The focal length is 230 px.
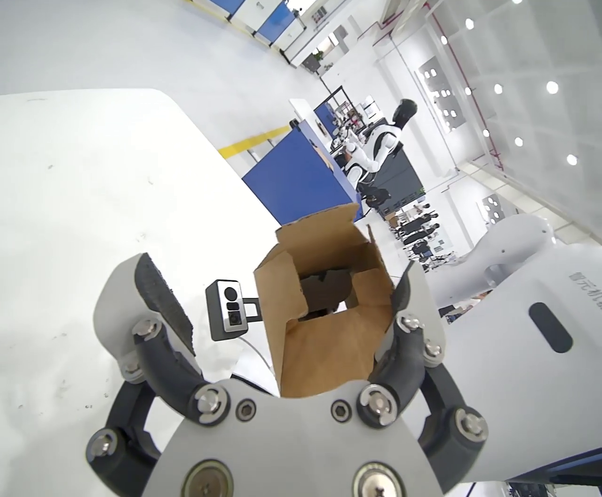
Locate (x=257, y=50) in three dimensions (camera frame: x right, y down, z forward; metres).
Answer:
(-0.759, -4.318, 4.541)

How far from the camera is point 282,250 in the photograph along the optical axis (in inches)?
4.93

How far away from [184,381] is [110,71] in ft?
7.38

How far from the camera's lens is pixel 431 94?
5.84m

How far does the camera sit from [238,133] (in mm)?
2403

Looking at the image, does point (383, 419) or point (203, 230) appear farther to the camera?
point (203, 230)

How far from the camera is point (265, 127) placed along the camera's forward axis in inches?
123.03

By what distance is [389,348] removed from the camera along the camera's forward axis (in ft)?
0.27

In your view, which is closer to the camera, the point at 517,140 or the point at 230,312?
the point at 230,312

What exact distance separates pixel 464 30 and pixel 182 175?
24.942 feet

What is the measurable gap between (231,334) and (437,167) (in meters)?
8.08

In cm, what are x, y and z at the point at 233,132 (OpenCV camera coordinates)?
(-63.7, -128.9, 234.2)

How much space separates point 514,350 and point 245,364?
0.43 meters

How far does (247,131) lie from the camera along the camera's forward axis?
2.61 metres

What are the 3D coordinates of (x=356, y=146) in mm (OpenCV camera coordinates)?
(601, -1033, 2122)

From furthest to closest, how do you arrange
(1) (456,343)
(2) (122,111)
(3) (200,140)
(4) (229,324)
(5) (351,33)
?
(5) (351,33)
(3) (200,140)
(2) (122,111)
(1) (456,343)
(4) (229,324)

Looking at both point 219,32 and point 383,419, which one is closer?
point 383,419

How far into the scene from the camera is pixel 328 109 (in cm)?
274.0

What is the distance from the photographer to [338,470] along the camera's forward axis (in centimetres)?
4.8

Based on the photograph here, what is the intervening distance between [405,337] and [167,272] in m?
0.42

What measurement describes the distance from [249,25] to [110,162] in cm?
589.6

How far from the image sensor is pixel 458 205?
6.33 meters

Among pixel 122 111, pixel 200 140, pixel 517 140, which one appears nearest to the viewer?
pixel 122 111
